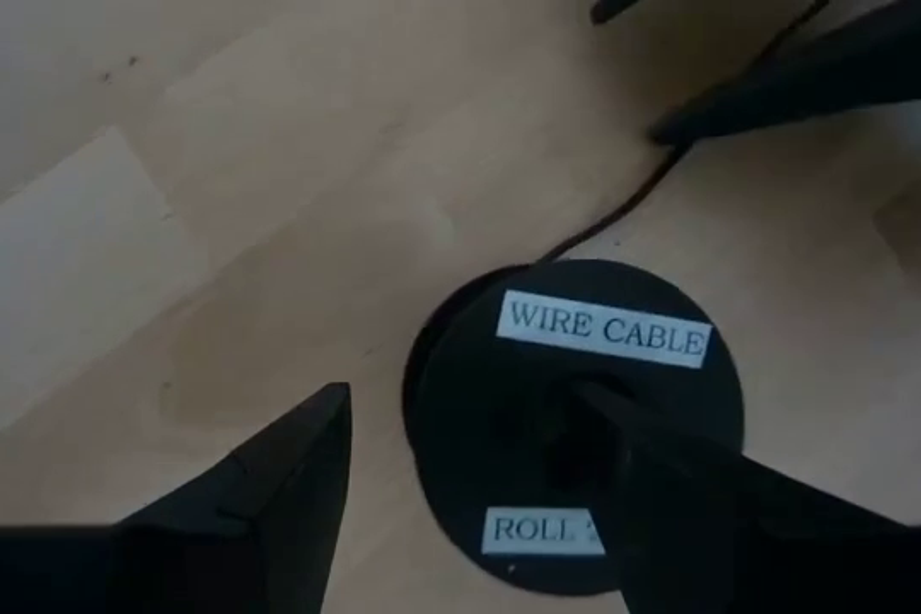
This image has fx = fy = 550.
* **wrist cam up-down from the gripper's centerline to the black spool located at (594,341):** 0.012 metres up
* **lateral correction for the black spool located at (594,341):** right
* **forward TCP travel left to the black spool located at (594,341):** 0.005 metres
